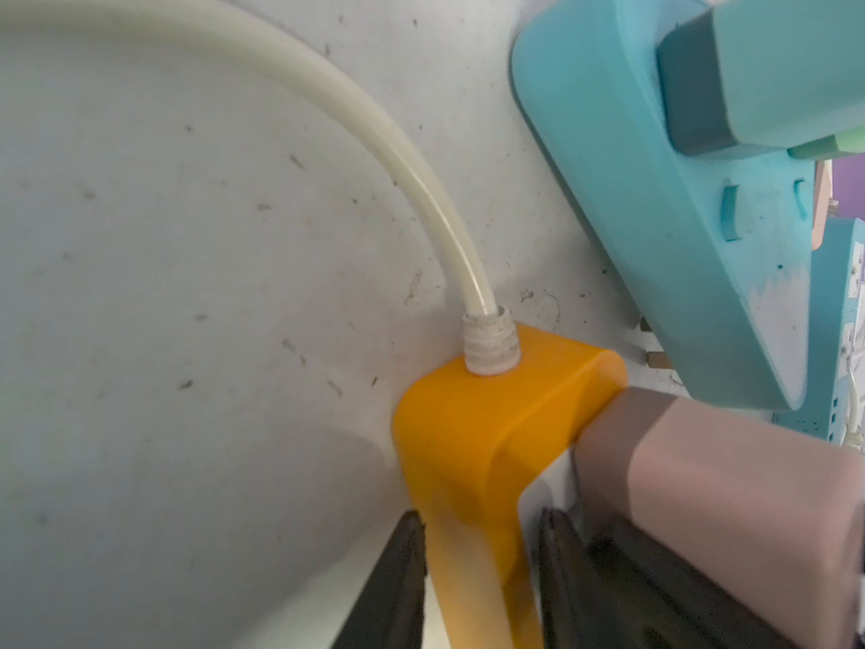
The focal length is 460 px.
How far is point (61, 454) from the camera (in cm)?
6.7
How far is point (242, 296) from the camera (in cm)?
8.1
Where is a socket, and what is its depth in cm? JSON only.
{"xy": [480, 436], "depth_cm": 8.6}
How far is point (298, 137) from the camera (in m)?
0.08
